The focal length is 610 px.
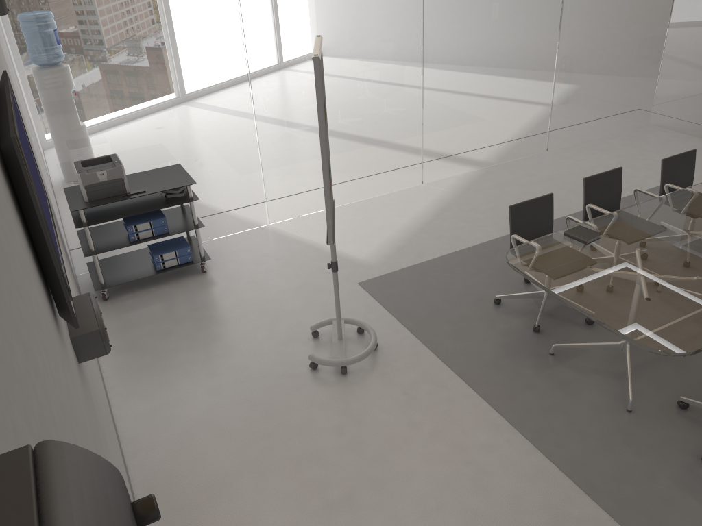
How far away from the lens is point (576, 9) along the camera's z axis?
6950 mm

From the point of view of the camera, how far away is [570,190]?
6.57 m

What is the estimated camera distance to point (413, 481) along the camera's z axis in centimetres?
330

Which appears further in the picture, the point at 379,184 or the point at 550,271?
the point at 379,184

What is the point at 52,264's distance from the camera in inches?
67.4

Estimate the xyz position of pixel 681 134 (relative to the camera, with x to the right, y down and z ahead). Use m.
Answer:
(4.32, -1.68, 7.95)

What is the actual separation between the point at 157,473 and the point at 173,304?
181cm

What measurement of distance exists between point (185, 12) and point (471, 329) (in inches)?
136

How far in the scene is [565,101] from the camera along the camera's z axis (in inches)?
294

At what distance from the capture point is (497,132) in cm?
716

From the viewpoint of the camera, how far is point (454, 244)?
565 centimetres

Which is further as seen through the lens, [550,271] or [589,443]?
[550,271]

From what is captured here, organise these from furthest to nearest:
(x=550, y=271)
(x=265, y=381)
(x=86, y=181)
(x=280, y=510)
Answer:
(x=86, y=181), (x=265, y=381), (x=550, y=271), (x=280, y=510)

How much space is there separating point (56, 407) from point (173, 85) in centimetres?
454

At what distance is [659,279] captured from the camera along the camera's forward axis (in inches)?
142

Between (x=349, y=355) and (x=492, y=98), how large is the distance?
398cm

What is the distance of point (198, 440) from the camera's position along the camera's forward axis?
3.66 meters

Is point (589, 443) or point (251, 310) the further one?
point (251, 310)

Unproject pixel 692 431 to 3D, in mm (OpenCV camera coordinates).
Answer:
(1969, 970, 3502)

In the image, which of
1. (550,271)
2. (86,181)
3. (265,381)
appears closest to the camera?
(550,271)

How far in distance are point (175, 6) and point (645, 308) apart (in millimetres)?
4190

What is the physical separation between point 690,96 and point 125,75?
6.78 m

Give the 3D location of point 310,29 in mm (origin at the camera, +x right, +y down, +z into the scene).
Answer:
(-369, -2152, 5589)
